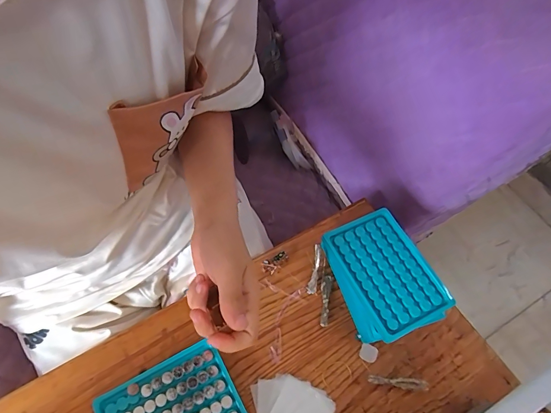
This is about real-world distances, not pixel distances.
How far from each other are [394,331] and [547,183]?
1324mm

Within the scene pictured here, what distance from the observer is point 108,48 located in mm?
221

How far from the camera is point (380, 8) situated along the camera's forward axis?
45.5 centimetres

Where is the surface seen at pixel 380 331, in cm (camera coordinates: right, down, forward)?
(10.9, 13.2, 38.1)

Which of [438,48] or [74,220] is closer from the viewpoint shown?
[74,220]

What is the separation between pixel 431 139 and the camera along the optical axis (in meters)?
0.45

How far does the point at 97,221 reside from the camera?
13.04 inches

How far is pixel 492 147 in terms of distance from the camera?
1.332 feet

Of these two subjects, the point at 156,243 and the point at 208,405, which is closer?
the point at 208,405

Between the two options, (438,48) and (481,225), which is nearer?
(438,48)

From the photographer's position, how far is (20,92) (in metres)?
0.20

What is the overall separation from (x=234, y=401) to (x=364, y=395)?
14.8 centimetres

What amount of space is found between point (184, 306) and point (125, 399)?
4.39 inches

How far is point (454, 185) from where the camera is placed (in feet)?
1.51

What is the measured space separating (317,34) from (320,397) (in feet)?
1.64

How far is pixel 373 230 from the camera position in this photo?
433 mm

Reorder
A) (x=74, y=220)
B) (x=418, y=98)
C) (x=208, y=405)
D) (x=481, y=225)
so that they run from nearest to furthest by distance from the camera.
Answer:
(x=74, y=220) → (x=208, y=405) → (x=418, y=98) → (x=481, y=225)

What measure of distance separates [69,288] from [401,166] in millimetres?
446

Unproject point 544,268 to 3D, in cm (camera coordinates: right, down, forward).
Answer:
(89.0, 20.7, 125.3)

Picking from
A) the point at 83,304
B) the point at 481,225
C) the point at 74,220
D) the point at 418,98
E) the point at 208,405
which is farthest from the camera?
the point at 481,225

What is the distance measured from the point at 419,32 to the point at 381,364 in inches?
15.41

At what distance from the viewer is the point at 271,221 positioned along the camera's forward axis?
0.57 metres

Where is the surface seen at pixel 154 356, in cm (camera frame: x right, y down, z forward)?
(-13.7, 16.8, 37.6)
